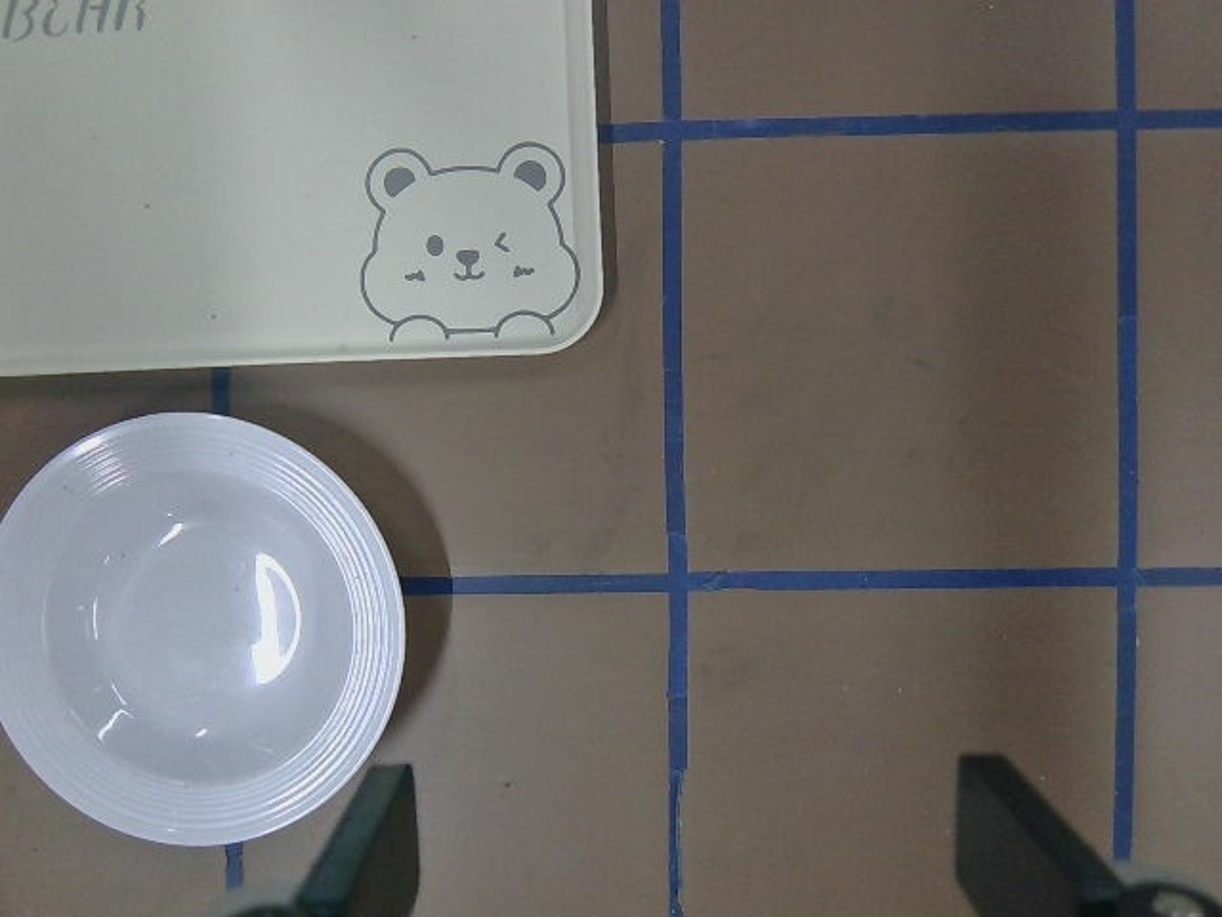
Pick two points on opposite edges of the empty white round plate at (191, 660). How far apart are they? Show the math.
Real span ≈ 22.3 cm
Edges: (203, 415), (203, 845)
Apparent span = 845 - 415 = 430 px
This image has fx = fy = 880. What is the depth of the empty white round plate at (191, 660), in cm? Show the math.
Distance = focal length × real span / apparent span = 880 × 22.3 / 430 = 45.6 cm
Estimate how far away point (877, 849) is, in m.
0.48
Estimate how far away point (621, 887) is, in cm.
48.0
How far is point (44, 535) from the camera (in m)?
0.45
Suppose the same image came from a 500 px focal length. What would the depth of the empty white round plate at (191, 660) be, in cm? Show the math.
Distance = focal length × real span / apparent span = 500 × 22.3 / 430 = 25.9 cm
